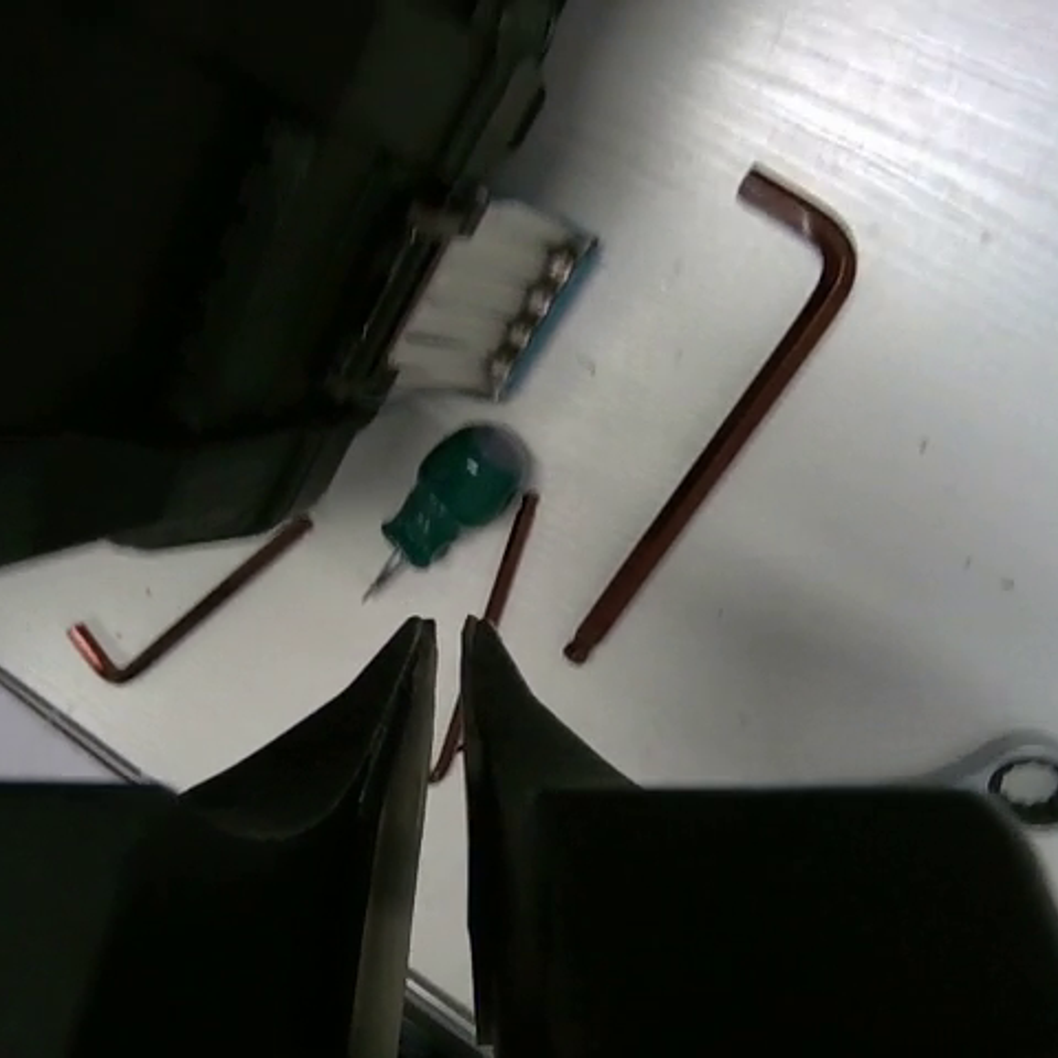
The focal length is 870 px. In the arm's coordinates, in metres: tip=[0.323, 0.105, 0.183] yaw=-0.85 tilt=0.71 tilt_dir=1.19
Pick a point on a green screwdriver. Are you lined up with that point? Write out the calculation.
Green screwdriver: at (472, 474)
Where the gripper would land if it went straight down: (646, 470)
Offset right in the picture ≈ -0.054 m
Offset up in the picture ≈ -0.001 m
Picture right, in the arm's axes = (cos(yaw), sin(yaw)) = (cos(-0.85), sin(-0.85)) = (0.660, -0.751)
Picture up, in the arm's axes = (-sin(yaw), cos(yaw)) = (0.751, 0.660)
Move = offset right × picture right + offset up × picture up = -0.054 × (0.660, -0.751) + (-0.001) × (0.751, 0.660) = (-0.036, 0.040) m
Target = tip + move = (0.323, 0.105) + (-0.036, 0.040) = (0.287, 0.145) m
Length of the move = √((-0.036)² + 0.040²) = 0.054 m
Lined up (within 0.02 m)? 0.054 ≥ 0.02, so no
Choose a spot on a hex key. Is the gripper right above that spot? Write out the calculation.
Hex key: at (776, 199)
Where the gripper would land if it went straight down: (646, 470)
Offset right in the picture ≈ 0.038 m
Offset up in the picture ≈ 0.088 m
Picture right, in the arm's axes = (cos(yaw), sin(yaw)) = (cos(-0.85), sin(-0.85)) = (0.660, -0.751)
Picture up, in the arm's axes = (-sin(yaw), cos(yaw)) = (0.751, 0.660)
Move = offset right × picture right + offset up × picture up = 0.038 × (0.660, -0.751) + 0.088 × (0.751, 0.660) = (0.091, 0.030) m
Target = tip + move = (0.323, 0.105) + (0.091, 0.030) = (0.414, 0.135) m
Length of the move = √(0.091² + 0.030²) = 0.096 m
Lined up (within 0.02 m)? 0.096 ≥ 0.02, so no
